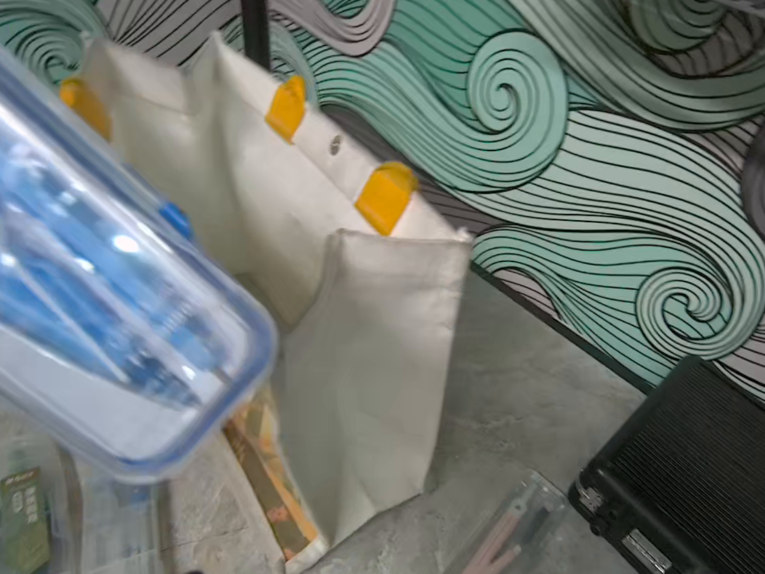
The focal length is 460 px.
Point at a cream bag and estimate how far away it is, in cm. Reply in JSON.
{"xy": [370, 328], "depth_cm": 26.5}
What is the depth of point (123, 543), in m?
0.318
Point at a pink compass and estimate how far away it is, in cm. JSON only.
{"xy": [493, 555], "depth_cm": 37.3}
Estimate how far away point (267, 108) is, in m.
0.370
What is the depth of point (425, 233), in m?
0.250
